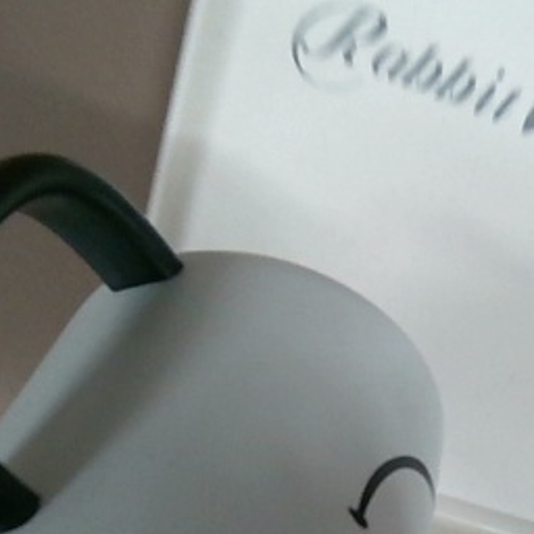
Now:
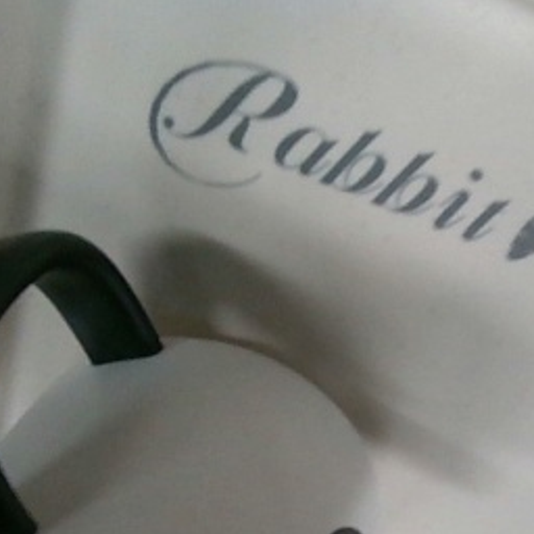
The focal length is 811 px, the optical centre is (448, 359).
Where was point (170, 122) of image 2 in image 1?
[305, 45]
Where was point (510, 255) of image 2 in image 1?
[523, 130]
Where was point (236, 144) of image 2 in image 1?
[348, 59]
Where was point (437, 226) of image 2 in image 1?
[475, 112]
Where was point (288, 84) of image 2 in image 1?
[381, 12]
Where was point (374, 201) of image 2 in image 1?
[435, 96]
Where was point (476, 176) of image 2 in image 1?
[501, 72]
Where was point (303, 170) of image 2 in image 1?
[390, 75]
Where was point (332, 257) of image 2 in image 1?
[407, 135]
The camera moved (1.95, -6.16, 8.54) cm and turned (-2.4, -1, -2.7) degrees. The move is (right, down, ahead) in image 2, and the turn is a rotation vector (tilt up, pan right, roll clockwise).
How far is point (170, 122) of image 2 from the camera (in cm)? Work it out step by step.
Match in image 1: (305, 45)
Lens distortion: small
Corrected for the turn = (305, 45) rotated by (2.4, 1, 2.7) degrees = (333, 0)
Parallax in x = 333 - 170 = 163 px
Pixels from centre = 333 - 448 = -115 px
Depth = (focal length * move right - pixels from centre * move ahead) / parallax = (811 * 1.95 - (-115) * 8.54) / 163 = (1581.45 - (-982.1)) / 163 = 2563.55 / 163 = 15.7 cm
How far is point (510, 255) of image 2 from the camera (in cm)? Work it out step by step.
Match in image 1: (523, 130)
Lens distortion: small
Corrected for the turn = (523, 130) rotated by (2.4, 1, 2.7) degrees = (550, 97)
Parallax in y = 97 - 255 = -158 px
Pixels from centre = 97 - 359 = -262 px
Depth = (focal length * move down - pixels from centre * move ahead) / parallax = (811 * (-6.16) - (-262) * 8.54) / (-158) = (-4995.76 - (-2237.48)) / (-158) = -2758.28 / (-158) = 17.5 cm
